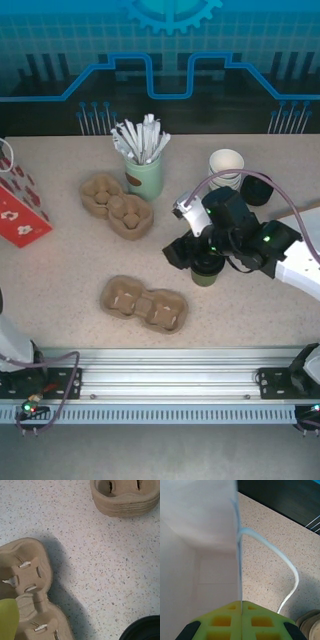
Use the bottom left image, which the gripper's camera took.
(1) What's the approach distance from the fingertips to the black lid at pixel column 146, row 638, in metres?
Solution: Roughly 0.040 m.
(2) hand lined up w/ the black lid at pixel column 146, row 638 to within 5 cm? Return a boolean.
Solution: False
